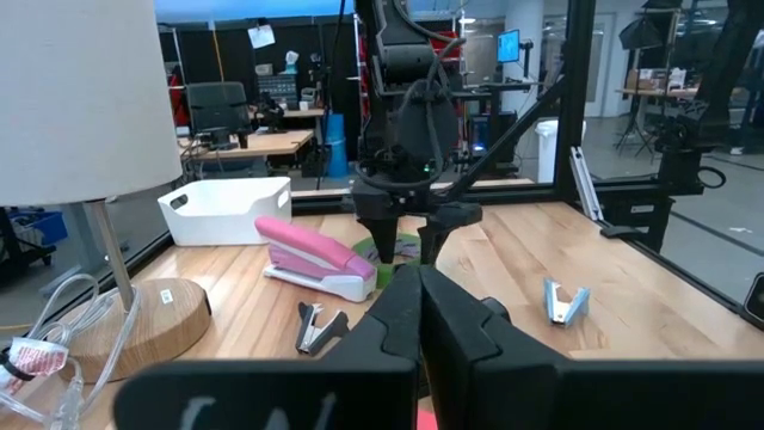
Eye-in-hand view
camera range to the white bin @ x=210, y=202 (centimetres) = 71.8
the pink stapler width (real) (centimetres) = 6.6
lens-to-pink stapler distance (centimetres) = 47.3
